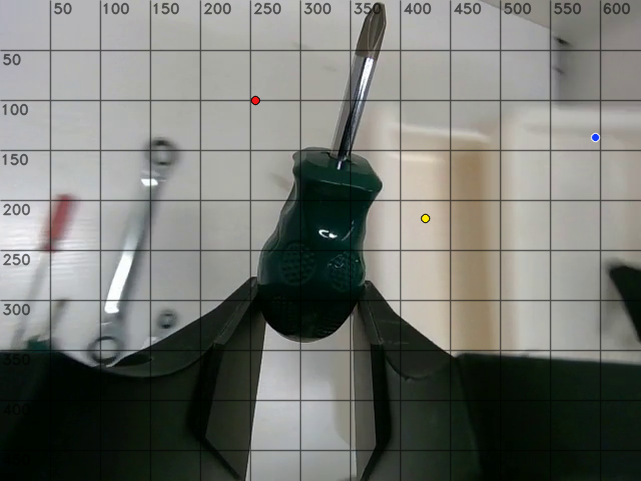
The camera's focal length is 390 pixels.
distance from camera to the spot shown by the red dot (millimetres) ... 441
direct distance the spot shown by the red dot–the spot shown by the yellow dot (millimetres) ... 233
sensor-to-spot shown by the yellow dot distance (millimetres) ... 356
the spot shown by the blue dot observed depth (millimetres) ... 332
